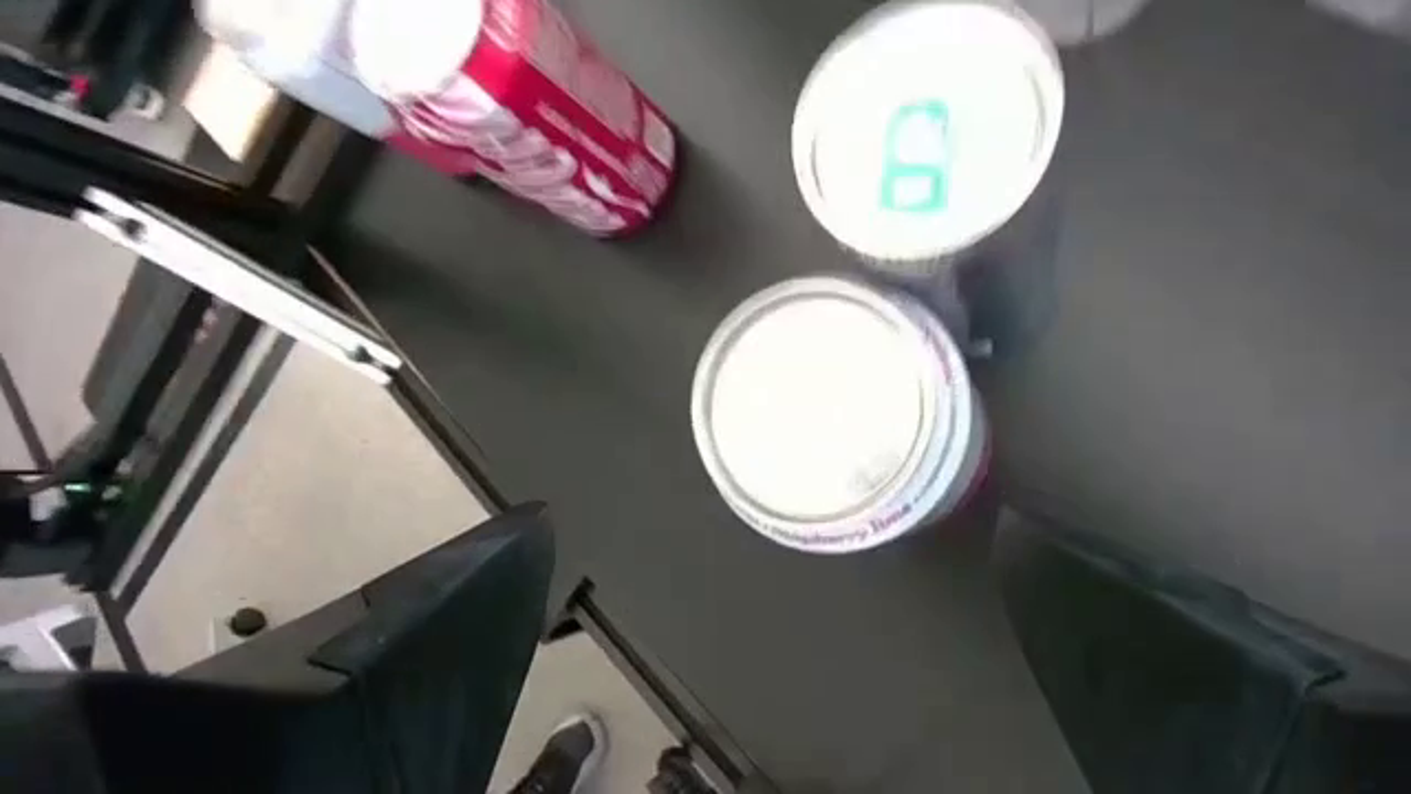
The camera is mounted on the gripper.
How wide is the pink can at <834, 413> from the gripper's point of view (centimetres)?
About 6.3 cm
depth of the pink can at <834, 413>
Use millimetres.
About 161 mm
